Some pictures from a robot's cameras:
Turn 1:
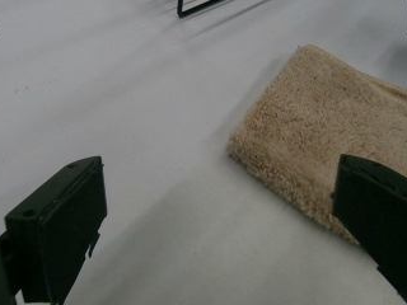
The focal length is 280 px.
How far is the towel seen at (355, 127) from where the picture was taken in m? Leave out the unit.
0.184
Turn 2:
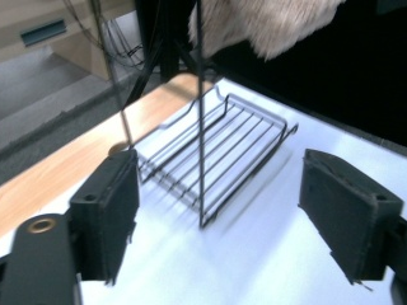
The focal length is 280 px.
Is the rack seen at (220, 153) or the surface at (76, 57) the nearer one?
rack seen at (220, 153)
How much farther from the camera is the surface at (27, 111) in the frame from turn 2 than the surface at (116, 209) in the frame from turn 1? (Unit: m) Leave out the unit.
1.271
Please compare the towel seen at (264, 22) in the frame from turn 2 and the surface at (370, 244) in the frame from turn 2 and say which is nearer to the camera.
surface at (370, 244) in the frame from turn 2
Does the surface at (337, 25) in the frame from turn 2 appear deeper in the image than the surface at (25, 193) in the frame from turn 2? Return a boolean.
True
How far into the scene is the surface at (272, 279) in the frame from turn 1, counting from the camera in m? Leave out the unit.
0.138
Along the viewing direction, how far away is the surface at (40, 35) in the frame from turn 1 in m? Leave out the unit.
0.199
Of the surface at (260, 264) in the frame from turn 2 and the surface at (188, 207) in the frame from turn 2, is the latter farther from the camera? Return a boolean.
True
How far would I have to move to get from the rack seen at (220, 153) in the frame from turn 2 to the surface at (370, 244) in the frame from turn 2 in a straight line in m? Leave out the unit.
0.352
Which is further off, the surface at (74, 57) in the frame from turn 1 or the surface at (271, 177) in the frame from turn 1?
surface at (74, 57) in the frame from turn 1
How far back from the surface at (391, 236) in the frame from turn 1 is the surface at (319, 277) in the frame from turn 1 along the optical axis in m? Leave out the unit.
0.068
